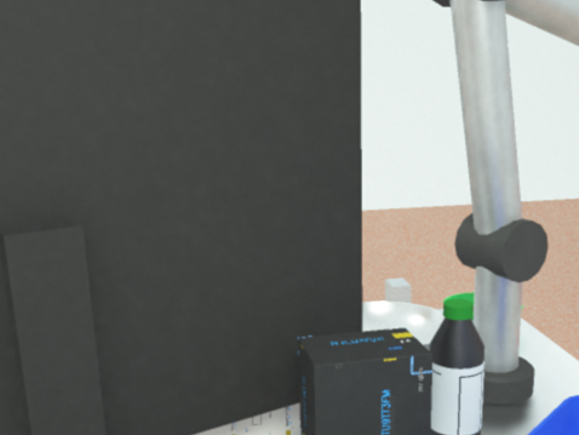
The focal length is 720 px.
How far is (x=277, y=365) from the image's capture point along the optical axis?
0.664 m

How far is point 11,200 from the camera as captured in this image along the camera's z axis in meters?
0.520

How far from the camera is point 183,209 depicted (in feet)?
1.939

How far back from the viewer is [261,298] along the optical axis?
0.643 metres

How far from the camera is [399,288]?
7.913 ft

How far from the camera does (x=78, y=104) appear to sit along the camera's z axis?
1.756 feet

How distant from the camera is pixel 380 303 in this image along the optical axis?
106.6 cm

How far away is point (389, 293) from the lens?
2448 millimetres

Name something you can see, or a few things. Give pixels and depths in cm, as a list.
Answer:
- bottle [457, 378]: 71.5 cm
- box [365, 434]: 56.7 cm
